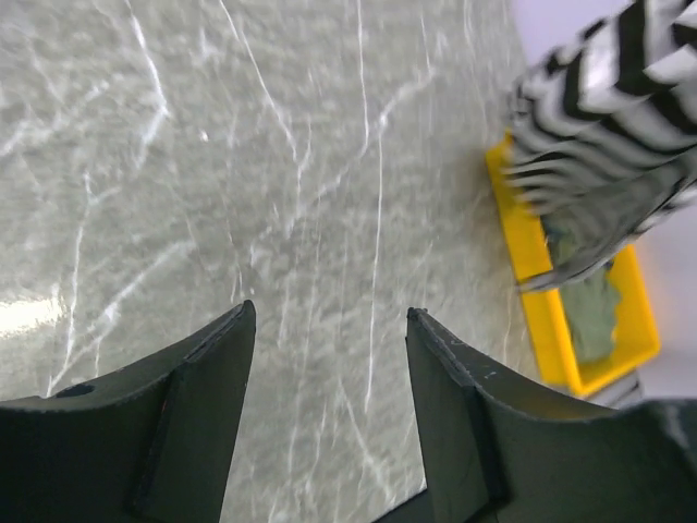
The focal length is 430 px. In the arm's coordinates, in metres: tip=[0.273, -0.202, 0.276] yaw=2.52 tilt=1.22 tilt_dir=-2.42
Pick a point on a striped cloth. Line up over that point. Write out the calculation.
Striped cloth: pixel (603, 113)
Where the gripper would land: (180, 353)
Gap right in the picture ≈ 0.290 m
Gap up in the picture ≈ 0.209 m
Picture right, in the arm's axes = (cos(yaw), sin(yaw)) = (cos(2.52), sin(2.52)) = (-0.813, 0.582)
Picture up, in the arm's axes = (-sin(yaw), cos(yaw)) = (-0.582, -0.813)
Move = gap right × picture right + gap up × picture up = 0.290 × (-0.813, 0.582) + 0.209 × (-0.582, -0.813) = (-0.357, -0.001) m
New position = tip + move = (0.273, -0.202) + (-0.357, -0.001) = (-0.084, -0.203) m
Distance to move = √((-0.357)² + (-0.001)²) = 0.357 m
Already lined up (within 0.02 m)? 0.357 ≥ 0.02, so no
